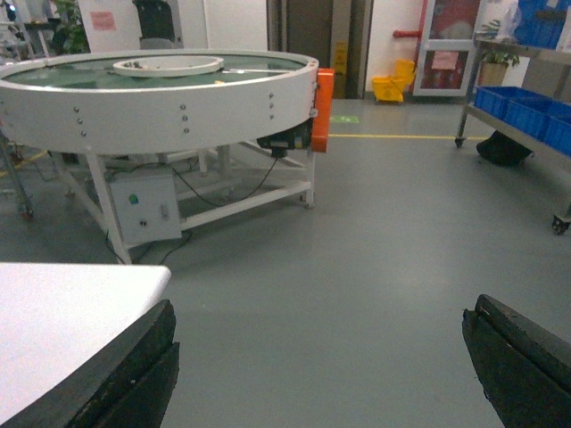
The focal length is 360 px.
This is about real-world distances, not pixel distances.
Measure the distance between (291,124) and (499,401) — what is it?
164.7cm

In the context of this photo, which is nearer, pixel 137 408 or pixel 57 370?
pixel 137 408

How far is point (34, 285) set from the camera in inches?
19.02

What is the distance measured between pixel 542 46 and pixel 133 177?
2.547 metres

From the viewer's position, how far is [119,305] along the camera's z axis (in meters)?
0.451

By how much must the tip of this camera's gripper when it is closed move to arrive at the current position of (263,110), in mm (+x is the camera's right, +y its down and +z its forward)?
(-128, -492, 1396)

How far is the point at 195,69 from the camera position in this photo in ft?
5.965

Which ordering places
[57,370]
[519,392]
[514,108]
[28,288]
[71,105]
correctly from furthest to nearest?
1. [514,108]
2. [71,105]
3. [28,288]
4. [57,370]
5. [519,392]

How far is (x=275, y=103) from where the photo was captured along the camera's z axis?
5.021 ft

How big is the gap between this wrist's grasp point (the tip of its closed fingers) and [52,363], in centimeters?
39.9

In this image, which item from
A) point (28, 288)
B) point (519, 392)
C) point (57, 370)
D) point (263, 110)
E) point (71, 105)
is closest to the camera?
point (519, 392)

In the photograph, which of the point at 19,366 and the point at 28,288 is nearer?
the point at 19,366

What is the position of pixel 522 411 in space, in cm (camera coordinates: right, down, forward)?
(5.1, 4.2, 8.0)

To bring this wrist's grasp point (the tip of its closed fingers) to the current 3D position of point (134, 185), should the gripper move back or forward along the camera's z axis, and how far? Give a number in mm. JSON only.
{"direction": "forward", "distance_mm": 1376}

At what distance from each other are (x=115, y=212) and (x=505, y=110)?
2.558 metres

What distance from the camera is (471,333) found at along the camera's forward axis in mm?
113

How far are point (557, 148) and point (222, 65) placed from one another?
1.950 meters

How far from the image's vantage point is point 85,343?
399mm

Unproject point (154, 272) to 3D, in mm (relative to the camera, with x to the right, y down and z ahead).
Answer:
(-193, 69, 508)

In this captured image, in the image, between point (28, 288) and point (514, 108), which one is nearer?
point (28, 288)

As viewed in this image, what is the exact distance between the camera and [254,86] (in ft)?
4.698

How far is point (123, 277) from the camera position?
1.622ft

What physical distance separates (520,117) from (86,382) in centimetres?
283.4

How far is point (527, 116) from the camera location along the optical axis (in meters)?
2.282

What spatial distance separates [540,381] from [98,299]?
0.490 metres

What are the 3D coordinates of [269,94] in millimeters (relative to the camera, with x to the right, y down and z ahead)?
(-94, -535, 1492)

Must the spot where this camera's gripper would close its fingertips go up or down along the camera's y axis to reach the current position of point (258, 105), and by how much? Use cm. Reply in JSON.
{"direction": "up", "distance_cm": 50.3}
